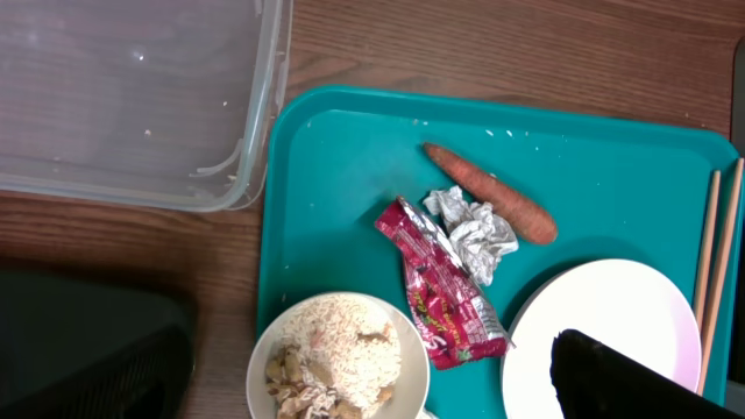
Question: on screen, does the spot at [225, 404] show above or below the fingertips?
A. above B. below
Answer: B

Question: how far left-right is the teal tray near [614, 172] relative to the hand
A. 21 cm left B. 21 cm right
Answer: B

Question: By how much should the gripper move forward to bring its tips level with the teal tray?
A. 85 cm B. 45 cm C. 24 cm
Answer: C

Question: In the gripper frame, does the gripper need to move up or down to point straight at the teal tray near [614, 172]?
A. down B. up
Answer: A

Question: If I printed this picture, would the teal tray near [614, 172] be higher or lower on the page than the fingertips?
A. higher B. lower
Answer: A

